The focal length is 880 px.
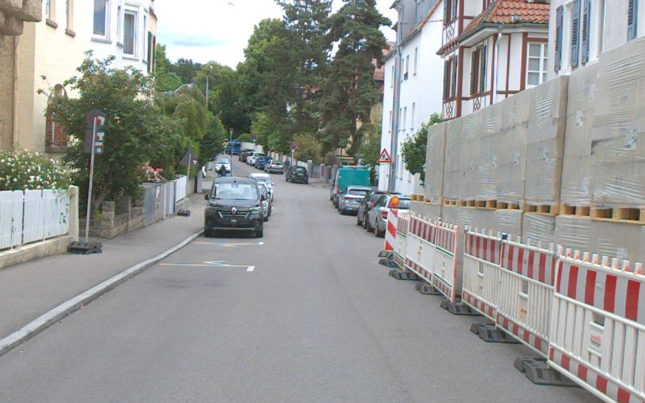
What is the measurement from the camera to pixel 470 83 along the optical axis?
34250 mm

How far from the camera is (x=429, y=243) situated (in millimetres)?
14889

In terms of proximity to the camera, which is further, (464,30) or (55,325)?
(464,30)

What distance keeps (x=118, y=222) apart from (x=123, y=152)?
6.45 feet

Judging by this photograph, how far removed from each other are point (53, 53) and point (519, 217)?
660 inches

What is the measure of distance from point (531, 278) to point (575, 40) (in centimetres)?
1421

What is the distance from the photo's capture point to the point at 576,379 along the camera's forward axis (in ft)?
24.2

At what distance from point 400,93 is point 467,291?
4201cm

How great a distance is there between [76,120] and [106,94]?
1033 millimetres

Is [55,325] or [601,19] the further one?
[601,19]

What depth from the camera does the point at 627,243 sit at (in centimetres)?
683

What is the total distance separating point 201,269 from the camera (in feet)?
54.2

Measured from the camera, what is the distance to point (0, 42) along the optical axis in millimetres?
18098

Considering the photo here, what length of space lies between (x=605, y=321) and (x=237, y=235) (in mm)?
21266

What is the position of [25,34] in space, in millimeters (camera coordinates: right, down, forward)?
(-7484, -3992, 21816)

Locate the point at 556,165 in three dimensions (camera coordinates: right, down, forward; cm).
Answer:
(237, -35, 895)

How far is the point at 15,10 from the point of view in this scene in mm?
16996

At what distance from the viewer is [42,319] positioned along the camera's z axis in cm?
954

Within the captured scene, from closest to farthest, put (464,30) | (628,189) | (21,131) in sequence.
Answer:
1. (628,189)
2. (21,131)
3. (464,30)

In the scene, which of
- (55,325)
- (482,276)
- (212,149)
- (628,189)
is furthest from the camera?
(212,149)

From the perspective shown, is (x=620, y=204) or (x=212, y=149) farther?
(x=212, y=149)

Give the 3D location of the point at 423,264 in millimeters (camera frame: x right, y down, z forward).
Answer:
(1737, 1040, 15182)

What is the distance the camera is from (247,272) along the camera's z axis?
16189 millimetres
